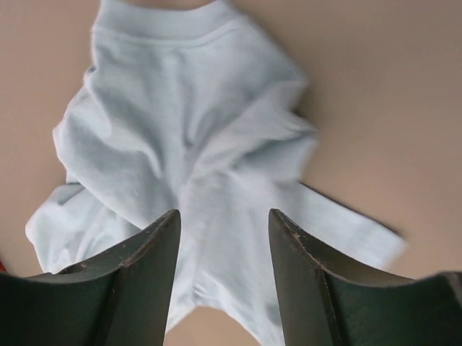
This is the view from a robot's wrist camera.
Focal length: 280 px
How far ahead of the fingertips is the cloth at column 216, row 166, measured along the gripper's pointing direction? (Unit: inches) Just the number. 3
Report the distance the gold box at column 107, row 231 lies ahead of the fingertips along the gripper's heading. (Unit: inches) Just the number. no gold box visible
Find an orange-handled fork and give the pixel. no orange-handled fork in this image
